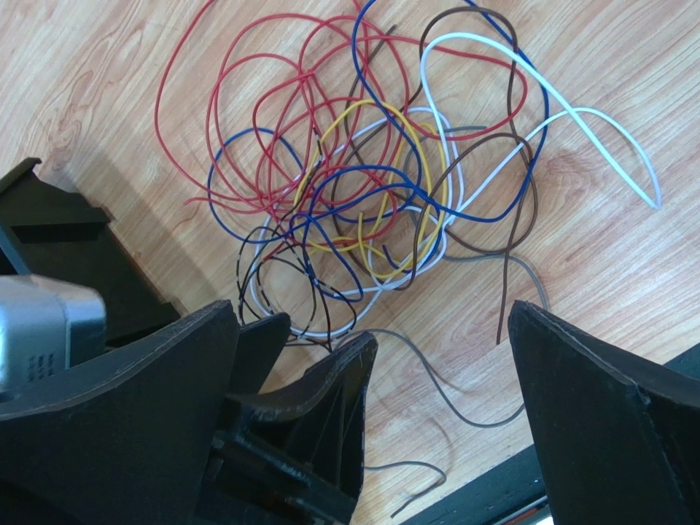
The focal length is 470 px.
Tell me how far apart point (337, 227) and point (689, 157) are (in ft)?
0.616

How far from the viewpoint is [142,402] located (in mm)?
94

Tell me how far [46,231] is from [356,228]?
0.201m

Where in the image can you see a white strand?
(615, 147)

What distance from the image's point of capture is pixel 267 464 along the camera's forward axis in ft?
0.485

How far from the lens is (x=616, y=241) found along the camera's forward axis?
0.234 meters

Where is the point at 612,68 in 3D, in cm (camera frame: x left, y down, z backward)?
(-12.9, -9.5, -22.2)

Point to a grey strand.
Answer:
[427,368]

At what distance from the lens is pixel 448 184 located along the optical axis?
0.855 feet

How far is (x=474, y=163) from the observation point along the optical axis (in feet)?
0.833

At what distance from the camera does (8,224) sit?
0.939 ft

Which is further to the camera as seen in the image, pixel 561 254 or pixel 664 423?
pixel 561 254

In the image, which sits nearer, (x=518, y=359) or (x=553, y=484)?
(x=553, y=484)

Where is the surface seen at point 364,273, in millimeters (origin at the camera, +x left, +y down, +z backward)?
(-9, 6, -288)

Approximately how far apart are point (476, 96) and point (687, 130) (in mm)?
103

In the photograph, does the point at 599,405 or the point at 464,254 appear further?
the point at 464,254

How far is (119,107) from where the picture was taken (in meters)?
0.336

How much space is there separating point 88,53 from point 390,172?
23.9 centimetres

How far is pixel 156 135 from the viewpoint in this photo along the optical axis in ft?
1.077
